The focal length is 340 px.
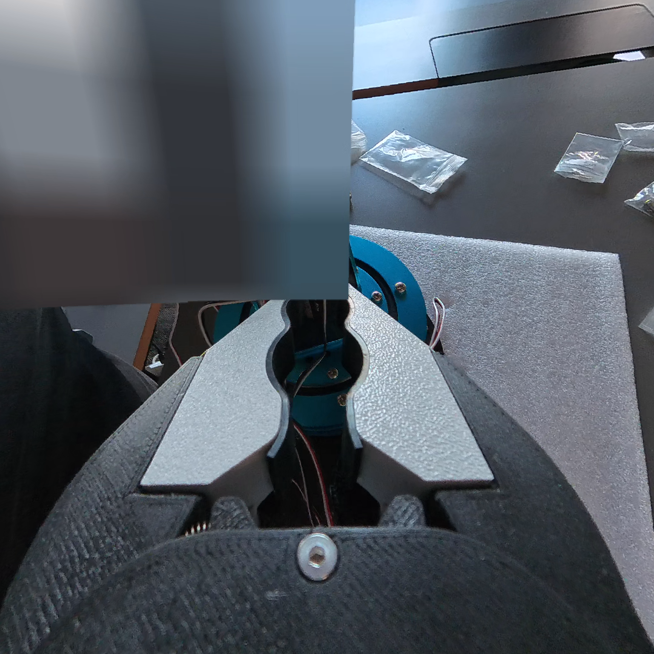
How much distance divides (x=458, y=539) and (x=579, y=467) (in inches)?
8.36

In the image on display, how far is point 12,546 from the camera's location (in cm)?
17.6

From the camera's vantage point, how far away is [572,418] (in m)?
0.22

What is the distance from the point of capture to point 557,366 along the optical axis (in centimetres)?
23.8

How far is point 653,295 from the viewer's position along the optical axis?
0.835 feet

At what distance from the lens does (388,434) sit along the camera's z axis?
0.242 feet

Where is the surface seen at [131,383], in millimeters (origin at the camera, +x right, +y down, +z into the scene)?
(-170, 49, 297)

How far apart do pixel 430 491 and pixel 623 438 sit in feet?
0.73

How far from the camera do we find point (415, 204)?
32.6 cm

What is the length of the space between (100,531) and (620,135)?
46.6cm

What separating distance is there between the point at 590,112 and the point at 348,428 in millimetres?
449

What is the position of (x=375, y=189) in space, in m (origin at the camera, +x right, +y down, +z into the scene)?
(0.048, -0.138, 0.342)

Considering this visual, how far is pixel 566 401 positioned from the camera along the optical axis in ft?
0.75

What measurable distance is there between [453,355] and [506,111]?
294 mm

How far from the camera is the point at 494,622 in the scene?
0.148 ft

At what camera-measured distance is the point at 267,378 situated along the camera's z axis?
0.288ft

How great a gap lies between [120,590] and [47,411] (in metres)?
0.22

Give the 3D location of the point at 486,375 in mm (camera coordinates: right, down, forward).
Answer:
(111, 34, 242)
